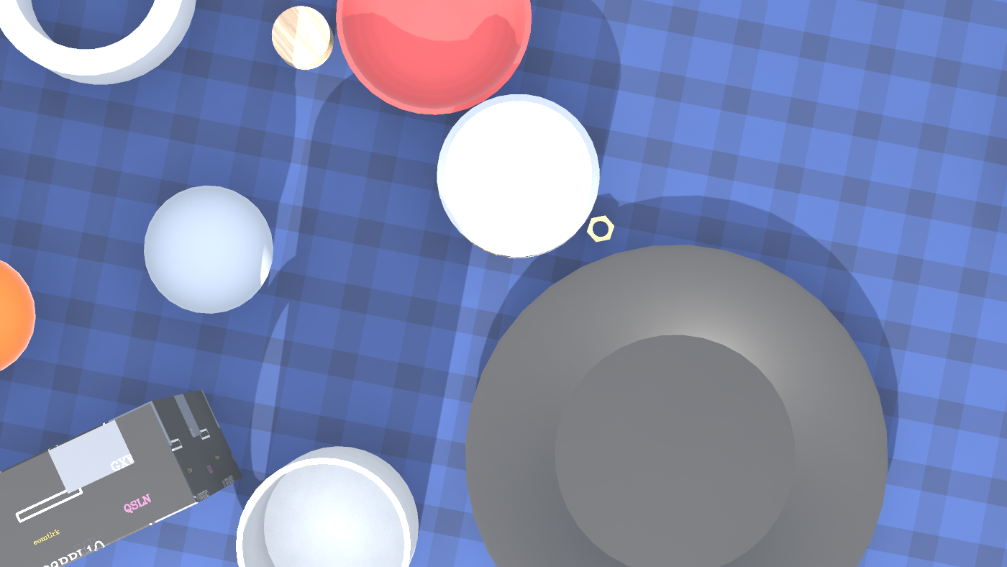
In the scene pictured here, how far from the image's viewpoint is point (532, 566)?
127.4cm

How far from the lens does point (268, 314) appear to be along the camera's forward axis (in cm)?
128.9

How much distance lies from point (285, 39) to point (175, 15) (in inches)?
2.33

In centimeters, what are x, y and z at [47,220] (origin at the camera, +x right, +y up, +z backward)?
(-24.4, 3.4, -129.0)

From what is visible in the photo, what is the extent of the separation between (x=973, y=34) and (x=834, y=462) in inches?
9.48

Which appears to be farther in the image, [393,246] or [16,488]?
[393,246]

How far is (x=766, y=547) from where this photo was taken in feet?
4.201

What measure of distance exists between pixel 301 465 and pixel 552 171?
207 mm

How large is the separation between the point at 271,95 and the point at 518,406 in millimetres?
212

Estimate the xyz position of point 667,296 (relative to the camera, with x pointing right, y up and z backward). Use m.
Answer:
(0.087, -0.007, -1.278)

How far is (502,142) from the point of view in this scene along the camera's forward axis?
125.5 cm

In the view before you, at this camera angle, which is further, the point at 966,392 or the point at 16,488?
the point at 966,392

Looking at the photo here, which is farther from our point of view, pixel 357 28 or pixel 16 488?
pixel 357 28

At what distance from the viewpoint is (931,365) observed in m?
1.288

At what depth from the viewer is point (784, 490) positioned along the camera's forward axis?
1.283 m

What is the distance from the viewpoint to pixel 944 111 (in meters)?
1.290

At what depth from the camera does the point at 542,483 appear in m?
1.280
